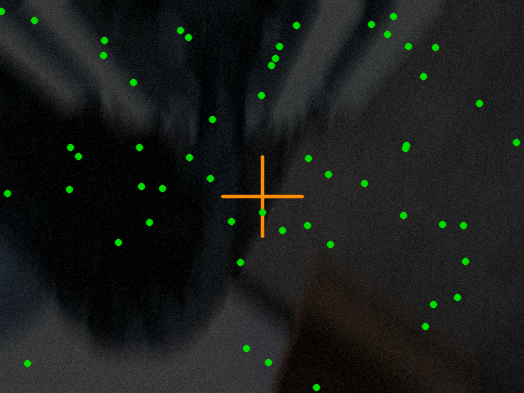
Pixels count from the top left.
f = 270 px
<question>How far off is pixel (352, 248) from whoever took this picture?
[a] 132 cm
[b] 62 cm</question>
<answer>b</answer>
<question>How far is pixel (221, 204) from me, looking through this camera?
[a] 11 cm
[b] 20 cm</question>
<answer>a</answer>
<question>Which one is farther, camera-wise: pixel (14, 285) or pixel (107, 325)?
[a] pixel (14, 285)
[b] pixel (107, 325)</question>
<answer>a</answer>
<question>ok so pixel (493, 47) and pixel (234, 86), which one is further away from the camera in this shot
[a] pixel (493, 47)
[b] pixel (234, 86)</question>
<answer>a</answer>
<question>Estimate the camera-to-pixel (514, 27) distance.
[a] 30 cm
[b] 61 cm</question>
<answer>a</answer>
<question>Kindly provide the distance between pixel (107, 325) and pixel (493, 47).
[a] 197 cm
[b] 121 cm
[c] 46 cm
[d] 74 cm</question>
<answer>c</answer>
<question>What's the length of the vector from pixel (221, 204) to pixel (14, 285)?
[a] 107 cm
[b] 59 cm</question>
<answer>a</answer>
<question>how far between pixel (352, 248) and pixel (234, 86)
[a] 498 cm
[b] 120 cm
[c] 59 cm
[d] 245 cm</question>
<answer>c</answer>
